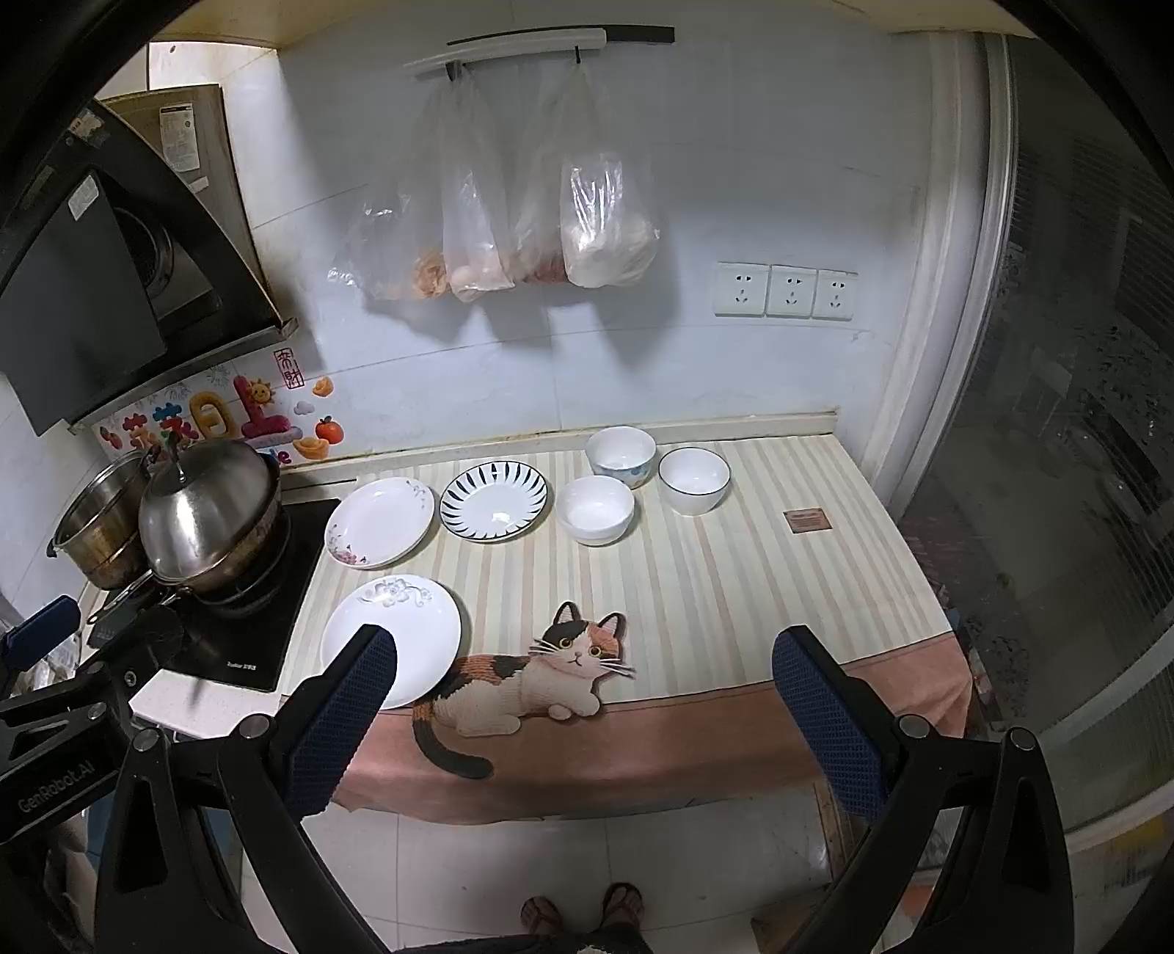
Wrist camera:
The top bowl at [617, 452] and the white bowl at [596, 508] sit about 11 cm from each other.
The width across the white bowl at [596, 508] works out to 12 cm.
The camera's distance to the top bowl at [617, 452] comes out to 75 cm.
